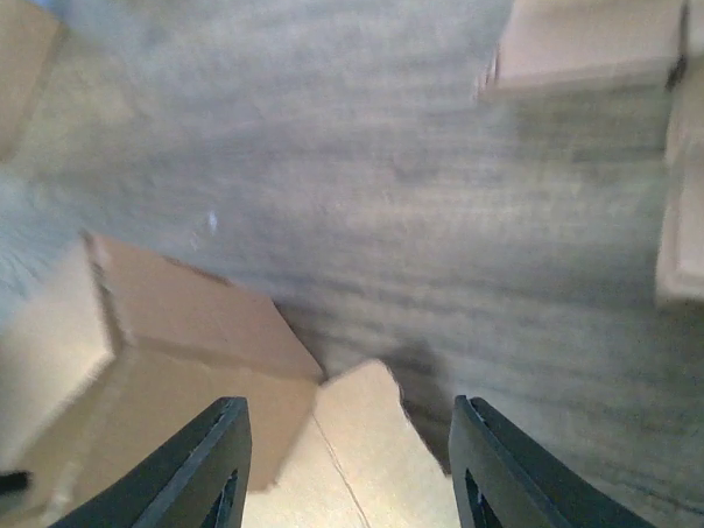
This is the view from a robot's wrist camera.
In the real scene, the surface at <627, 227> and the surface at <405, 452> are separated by 4.1 inches, point to point.
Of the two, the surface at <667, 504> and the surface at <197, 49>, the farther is the surface at <197, 49>.
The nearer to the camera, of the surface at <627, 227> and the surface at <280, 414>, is the surface at <627, 227>.
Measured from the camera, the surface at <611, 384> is 5.4 inches away.
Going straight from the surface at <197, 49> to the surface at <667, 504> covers 14.5 inches.
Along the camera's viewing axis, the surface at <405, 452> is 6.3 inches out.
